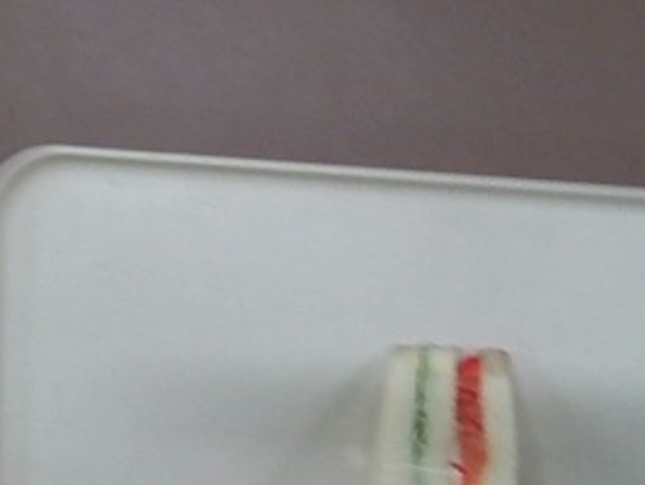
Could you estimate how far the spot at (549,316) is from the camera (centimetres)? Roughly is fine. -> Around 39cm
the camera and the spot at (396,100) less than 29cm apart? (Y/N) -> N
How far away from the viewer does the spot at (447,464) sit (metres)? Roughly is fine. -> Around 0.36m
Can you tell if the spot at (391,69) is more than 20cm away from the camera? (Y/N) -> Y
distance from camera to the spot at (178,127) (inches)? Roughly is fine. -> Around 15in
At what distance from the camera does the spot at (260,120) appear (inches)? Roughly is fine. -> Around 15in
